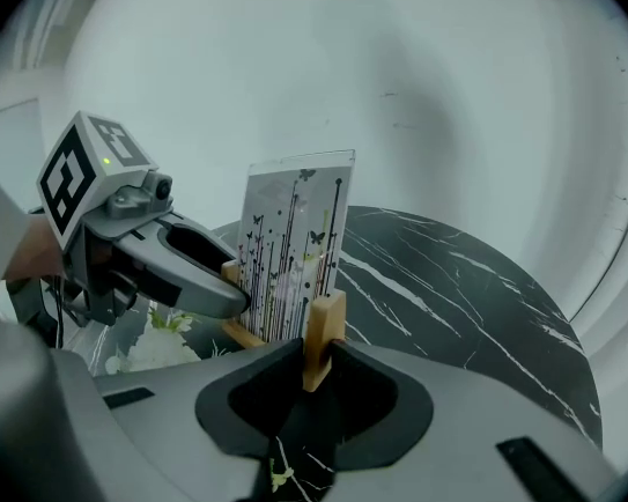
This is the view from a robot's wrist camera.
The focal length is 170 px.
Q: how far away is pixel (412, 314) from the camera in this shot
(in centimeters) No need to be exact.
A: 17
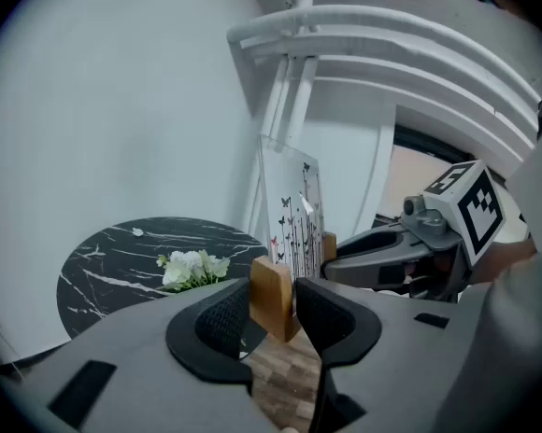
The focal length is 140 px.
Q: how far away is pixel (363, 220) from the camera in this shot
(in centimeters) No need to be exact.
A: 85
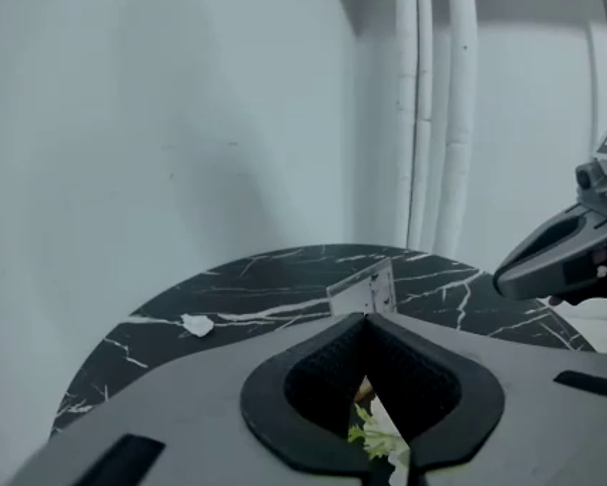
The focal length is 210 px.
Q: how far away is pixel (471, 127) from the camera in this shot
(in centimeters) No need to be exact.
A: 45
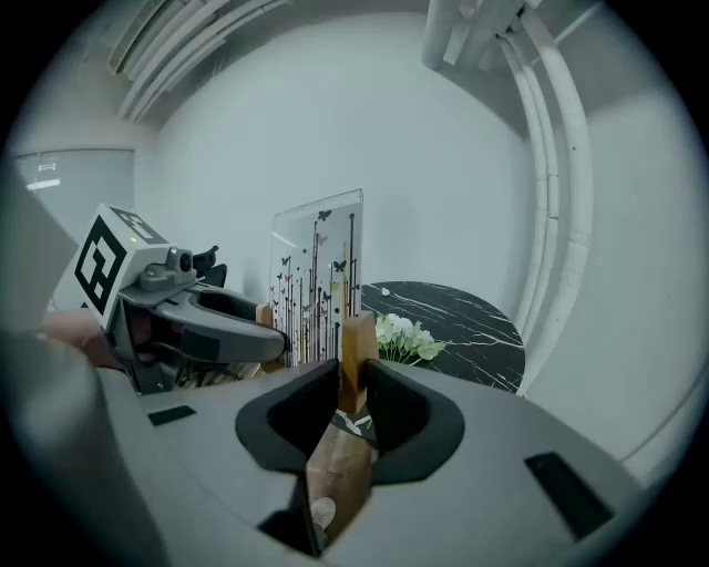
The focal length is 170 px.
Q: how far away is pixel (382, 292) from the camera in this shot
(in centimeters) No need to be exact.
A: 80
